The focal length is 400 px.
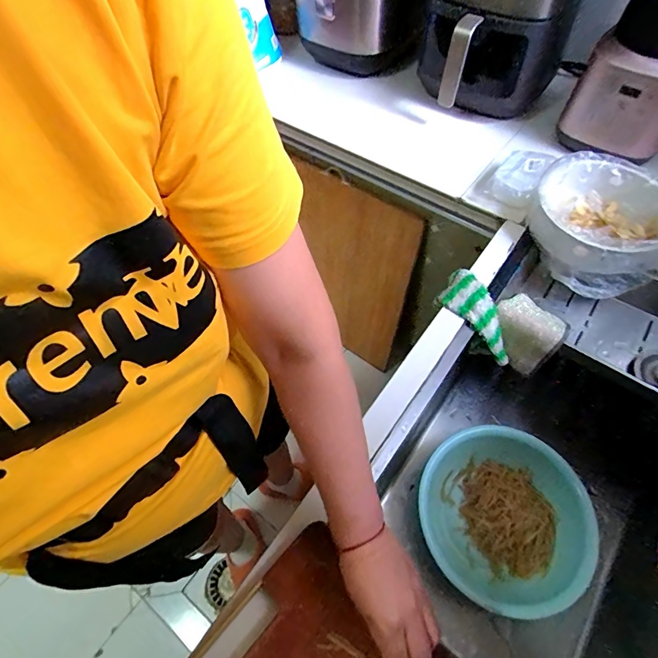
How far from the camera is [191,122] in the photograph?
17.8 cm

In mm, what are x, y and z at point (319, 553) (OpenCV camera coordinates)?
(-10, 238, 431)

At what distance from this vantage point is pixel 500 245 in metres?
0.674

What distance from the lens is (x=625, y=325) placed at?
2.046 ft

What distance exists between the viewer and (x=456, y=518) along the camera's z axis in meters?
0.664

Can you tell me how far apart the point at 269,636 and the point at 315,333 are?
0.312 m

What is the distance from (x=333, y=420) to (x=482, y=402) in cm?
49.4

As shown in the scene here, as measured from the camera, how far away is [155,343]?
21.8cm

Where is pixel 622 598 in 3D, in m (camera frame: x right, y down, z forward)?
(0.459, 0.420, 0.616)

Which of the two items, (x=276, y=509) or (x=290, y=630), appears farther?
(x=276, y=509)

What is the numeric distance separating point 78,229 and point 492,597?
638 mm

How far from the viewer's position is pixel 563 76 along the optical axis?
83.0 cm

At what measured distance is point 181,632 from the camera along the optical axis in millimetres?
1045

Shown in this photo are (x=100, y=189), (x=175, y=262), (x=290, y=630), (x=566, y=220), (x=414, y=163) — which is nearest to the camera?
(x=100, y=189)

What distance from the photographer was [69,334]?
188mm

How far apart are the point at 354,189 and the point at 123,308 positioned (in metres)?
0.801

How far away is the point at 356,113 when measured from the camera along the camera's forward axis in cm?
99.1

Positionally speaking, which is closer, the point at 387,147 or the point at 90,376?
the point at 90,376

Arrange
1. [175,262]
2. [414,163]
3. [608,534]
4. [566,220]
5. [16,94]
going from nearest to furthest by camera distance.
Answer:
[16,94] < [175,262] < [566,220] < [608,534] < [414,163]

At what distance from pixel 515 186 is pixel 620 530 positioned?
59.0cm

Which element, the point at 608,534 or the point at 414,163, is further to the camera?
the point at 414,163

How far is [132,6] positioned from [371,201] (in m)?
0.819

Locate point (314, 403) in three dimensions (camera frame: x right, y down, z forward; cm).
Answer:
(-1.1, 6.0, 32.7)
